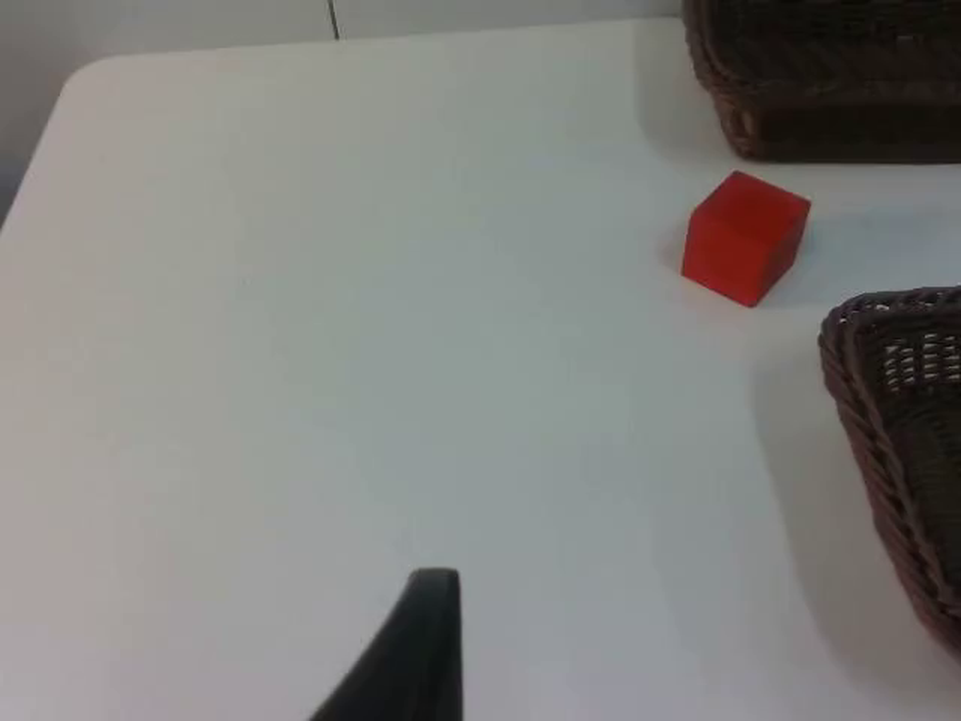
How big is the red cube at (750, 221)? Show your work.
Actual size ≈ 6.8 cm
Endpoints: (715, 292), (770, 183)
Size in pixels = √((770 − 715)² + (292 − 183)²) = 122 px
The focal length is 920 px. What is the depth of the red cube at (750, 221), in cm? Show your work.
Distance = focal length × actual size / size in pixels = 920 × 6.8 / 122 = 51.3 cm
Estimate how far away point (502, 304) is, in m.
0.550
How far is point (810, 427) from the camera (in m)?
0.482
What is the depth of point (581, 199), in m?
0.608
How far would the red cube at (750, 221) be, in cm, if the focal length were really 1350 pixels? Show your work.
Distance = focal length × actual size / size in pixels = 1350 × 6.8 / 122 = 75.2 cm
